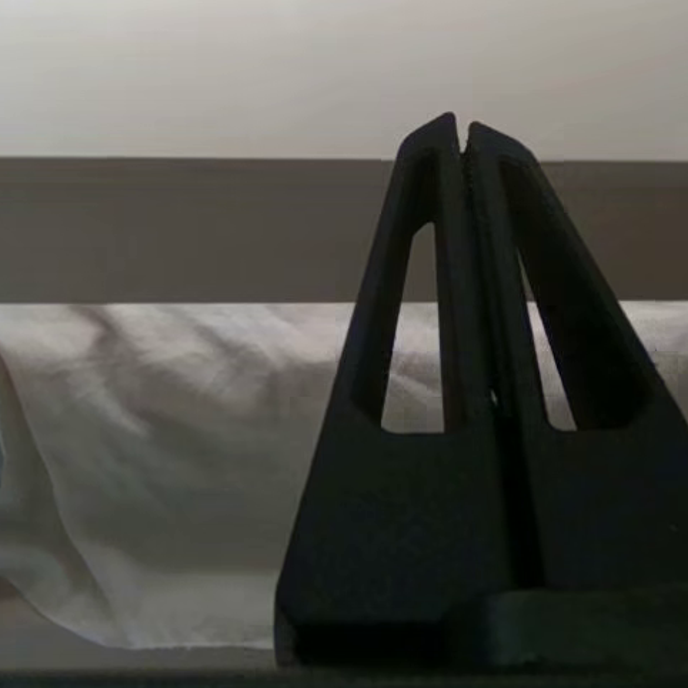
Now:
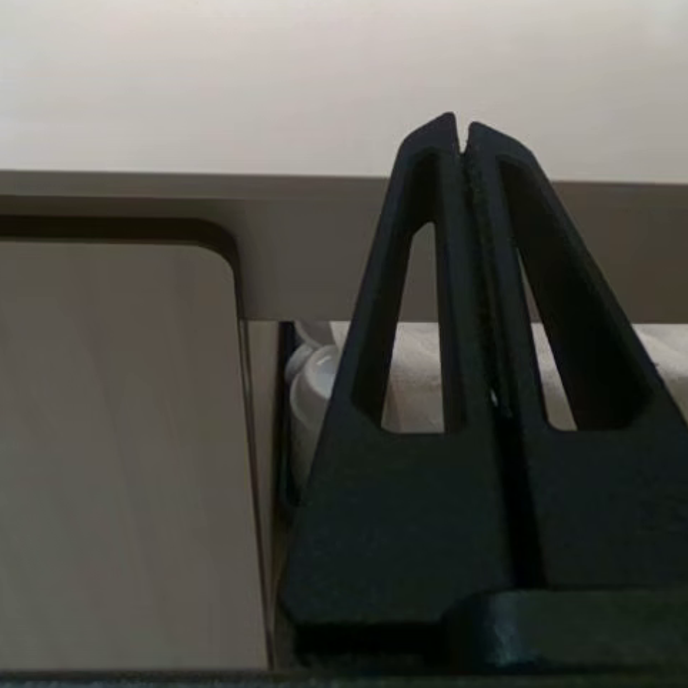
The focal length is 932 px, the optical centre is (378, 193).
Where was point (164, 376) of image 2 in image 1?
out of view
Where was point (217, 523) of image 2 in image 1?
out of view
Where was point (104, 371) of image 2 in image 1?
out of view
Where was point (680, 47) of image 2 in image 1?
[96, 23]
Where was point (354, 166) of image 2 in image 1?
out of view
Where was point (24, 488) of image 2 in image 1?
out of view
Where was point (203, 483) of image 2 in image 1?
out of view
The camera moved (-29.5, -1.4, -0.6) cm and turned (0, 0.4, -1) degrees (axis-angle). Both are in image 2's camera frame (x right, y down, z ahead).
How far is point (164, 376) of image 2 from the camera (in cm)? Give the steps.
In image 1: out of view, so can't triangulate
Estimated depth ≈ 46.1 cm
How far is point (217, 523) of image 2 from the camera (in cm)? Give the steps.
In image 1: out of view, so can't triangulate
Estimated depth ≈ 56.5 cm
